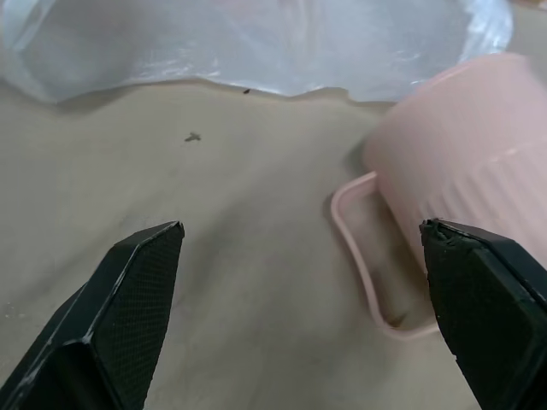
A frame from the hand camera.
Q1. Please report the distance between the lens and the pink mug at [465, 161]. Tell me briefly.
A1. 0.119 meters or so.

Q2. Who's closer to the camera, point [288, 361] or point [277, 165]? Tell me briefly.
A2. It looks like point [288, 361] is nearer.

Q3. Estimate, in the real 3D scene, the distance from the pink mug at [465, 161] to point [246, 292]. Tell me briefly.
A3. They're about 0.095 meters apart.

Q4. Is point [149, 163] nearer the camera than point [246, 292], or is it the reverse? Tell me briefly.
A4. That's point [246, 292].

Q5. Point [521, 368] and point [296, 186]: which is further from the camera? Tell me briefly.
A5. That's point [296, 186].

